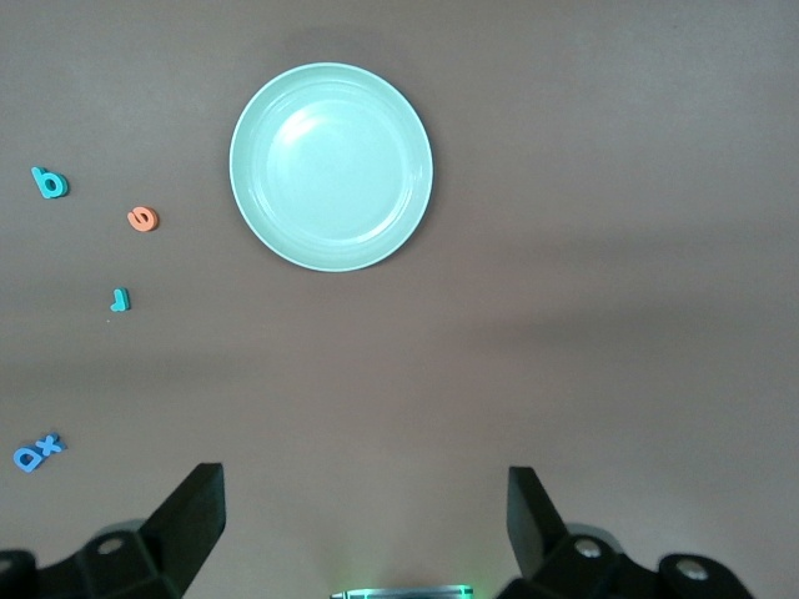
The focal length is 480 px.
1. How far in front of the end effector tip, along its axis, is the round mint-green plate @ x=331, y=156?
34.6 centimeters.
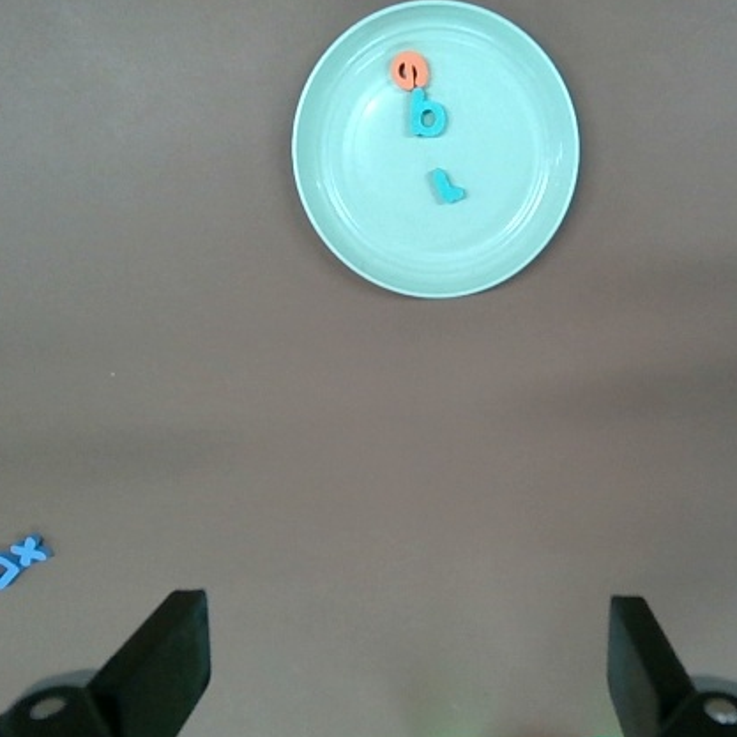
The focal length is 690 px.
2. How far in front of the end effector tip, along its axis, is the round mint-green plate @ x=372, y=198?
35.5 centimeters.
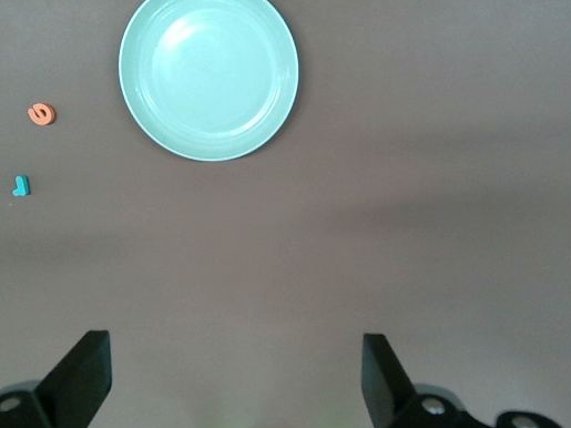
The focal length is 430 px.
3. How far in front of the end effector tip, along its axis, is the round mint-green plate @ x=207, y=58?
34.8 centimeters.
